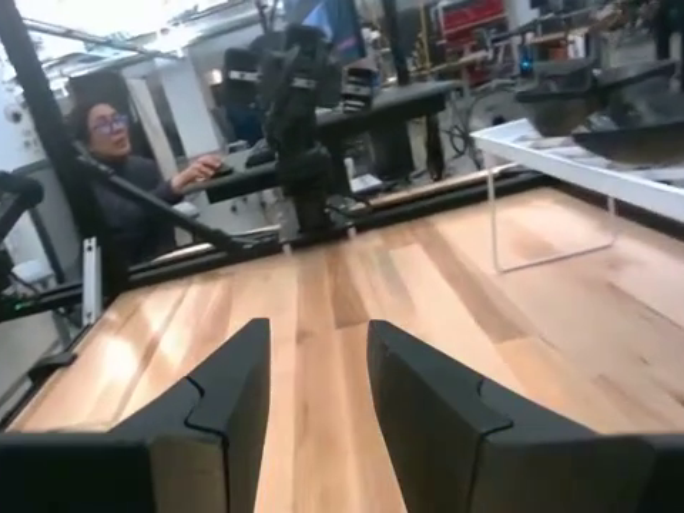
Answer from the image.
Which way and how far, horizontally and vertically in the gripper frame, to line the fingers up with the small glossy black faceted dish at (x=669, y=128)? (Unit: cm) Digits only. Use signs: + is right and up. (21, 3)
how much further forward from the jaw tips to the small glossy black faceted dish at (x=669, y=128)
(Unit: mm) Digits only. 167
